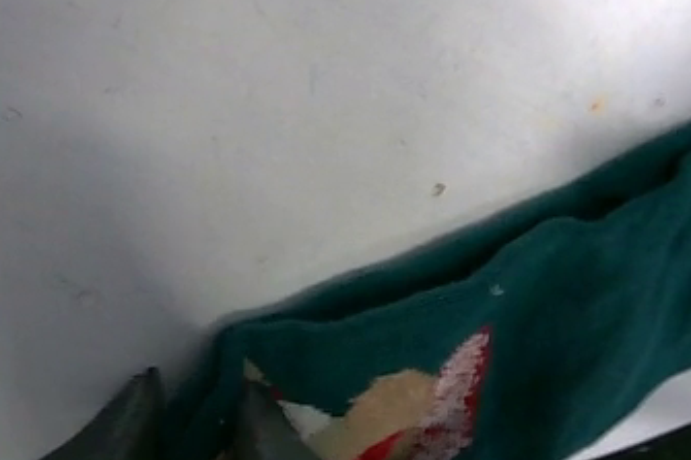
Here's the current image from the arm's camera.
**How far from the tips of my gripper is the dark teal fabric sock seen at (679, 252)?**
5.3 inches

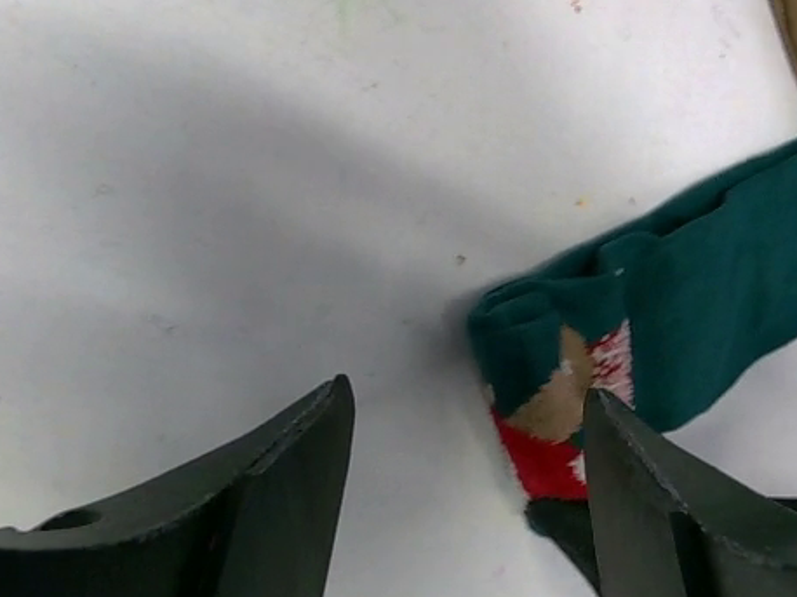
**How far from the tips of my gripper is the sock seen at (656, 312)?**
3.7 inches

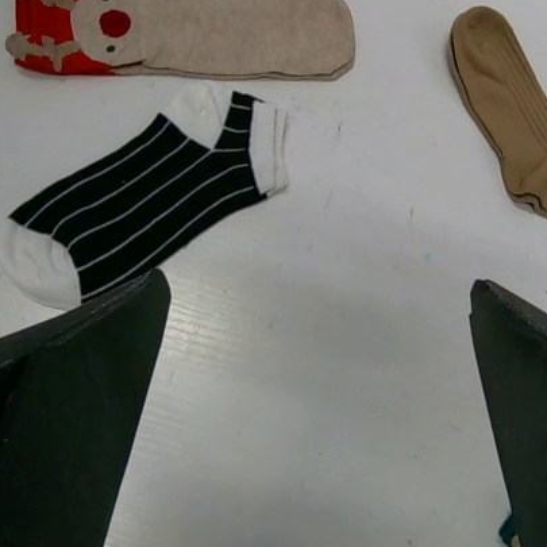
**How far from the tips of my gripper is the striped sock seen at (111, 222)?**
9.2 inches

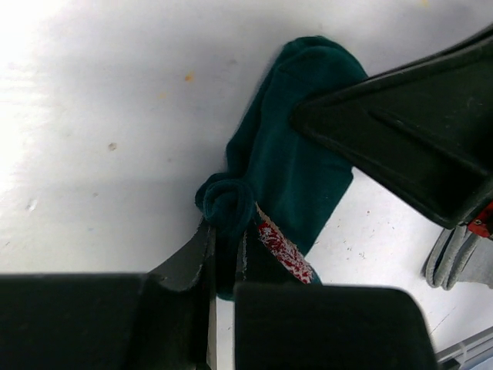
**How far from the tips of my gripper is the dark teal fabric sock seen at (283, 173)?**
1.4 inches

